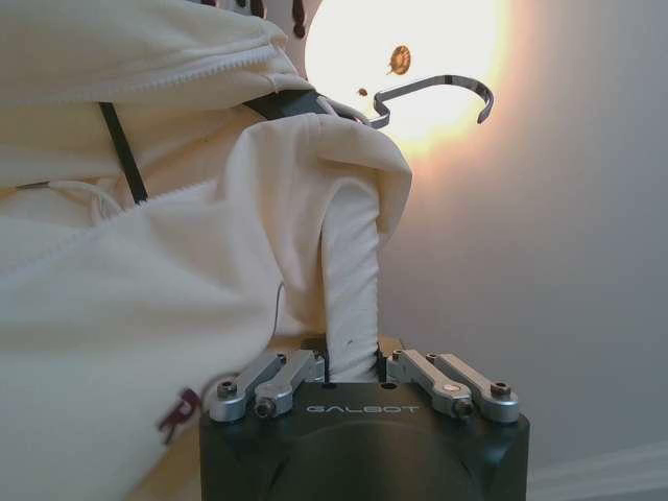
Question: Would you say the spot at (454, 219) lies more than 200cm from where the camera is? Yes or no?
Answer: No

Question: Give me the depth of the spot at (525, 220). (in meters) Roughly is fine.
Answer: 0.96m

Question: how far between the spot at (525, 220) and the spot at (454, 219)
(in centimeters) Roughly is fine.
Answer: 16cm

